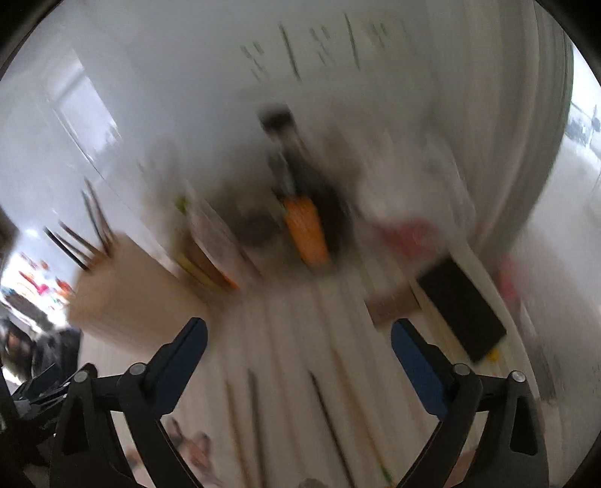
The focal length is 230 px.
Input: What is the depth value of the spot at x=137, y=260, in cm?
Output: 26 cm
Input: I'm trying to tell which is farther from the camera, the spot at x=178, y=199 or the spot at x=284, y=443.
Output: the spot at x=178, y=199
Input: What's the camera depth reading for the spot at x=323, y=253, in cm?
Output: 31 cm
Input: What's the distance to the spot at x=303, y=272 from the camera position, in cm?
Output: 35 cm
Input: dist the spot at x=178, y=199 to the spot at x=323, y=253, in cm?
Output: 25 cm
